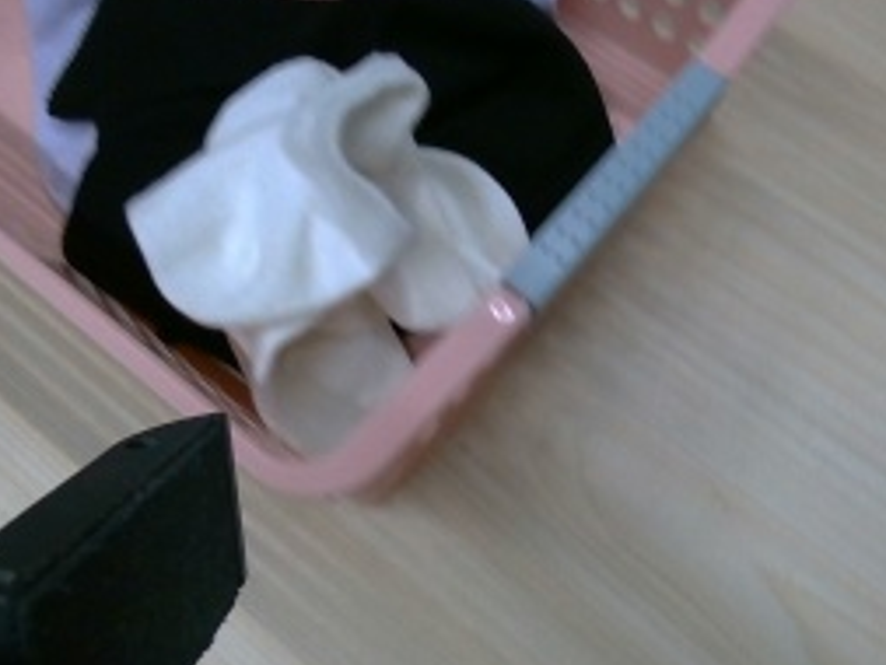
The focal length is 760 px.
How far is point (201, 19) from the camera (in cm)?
27.8
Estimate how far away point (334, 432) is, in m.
0.223
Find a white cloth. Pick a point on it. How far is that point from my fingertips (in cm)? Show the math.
Where the fingertips would meet: pixel (587, 439), depth ≈ 11.2 cm
White cloth: pixel (313, 222), depth ≈ 20.3 cm
Ahead = object depth − fingertip depth = 20.3 − 11.2 = 9.1 cm
Right of the fingertips ≈ -6.6 cm
Down from the fingertips ≈ -5.3 cm
Distance = √(ahead² + right² + down²) = √(9.1² + (-6.6)² + (-5.3)²) = 12.4 cm
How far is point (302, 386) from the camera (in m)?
0.218
